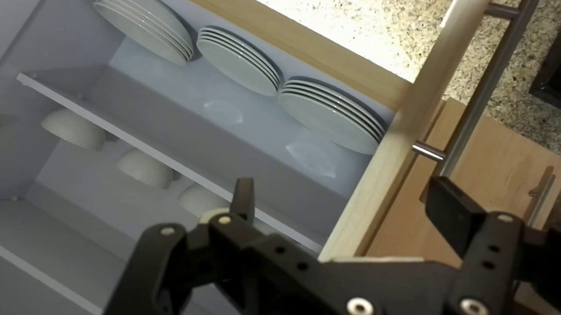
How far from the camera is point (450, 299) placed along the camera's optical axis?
0.07 m

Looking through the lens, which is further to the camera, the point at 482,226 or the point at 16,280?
the point at 16,280

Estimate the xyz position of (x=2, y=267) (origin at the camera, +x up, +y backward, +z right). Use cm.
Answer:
(-26.1, -76.8, -66.8)

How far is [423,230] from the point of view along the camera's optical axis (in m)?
0.57

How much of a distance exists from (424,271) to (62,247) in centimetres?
93.0

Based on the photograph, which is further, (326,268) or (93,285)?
(93,285)

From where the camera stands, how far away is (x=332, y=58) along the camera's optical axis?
0.62m

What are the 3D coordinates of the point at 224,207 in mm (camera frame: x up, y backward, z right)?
(-113, -742, -134)

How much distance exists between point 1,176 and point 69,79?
0.28 metres

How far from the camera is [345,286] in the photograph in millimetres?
76

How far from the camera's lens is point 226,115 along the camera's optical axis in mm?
893

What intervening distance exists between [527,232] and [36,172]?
106.8 cm

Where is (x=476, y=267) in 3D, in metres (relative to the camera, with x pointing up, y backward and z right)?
(-0.029, -0.085, 0.052)

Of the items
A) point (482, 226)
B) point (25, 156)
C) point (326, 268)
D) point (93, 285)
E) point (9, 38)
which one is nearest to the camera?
point (326, 268)

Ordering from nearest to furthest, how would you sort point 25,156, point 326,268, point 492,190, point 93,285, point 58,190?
point 326,268 < point 492,190 < point 93,285 < point 25,156 < point 58,190

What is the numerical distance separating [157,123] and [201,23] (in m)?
0.32

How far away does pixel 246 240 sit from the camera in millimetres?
100

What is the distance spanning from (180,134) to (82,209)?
33.4cm

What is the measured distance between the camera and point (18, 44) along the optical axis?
2.113 ft

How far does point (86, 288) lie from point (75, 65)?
0.54 meters

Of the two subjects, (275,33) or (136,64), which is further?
(136,64)

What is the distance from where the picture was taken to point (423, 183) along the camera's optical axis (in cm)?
58.4

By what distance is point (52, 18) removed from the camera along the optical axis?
2.241 ft
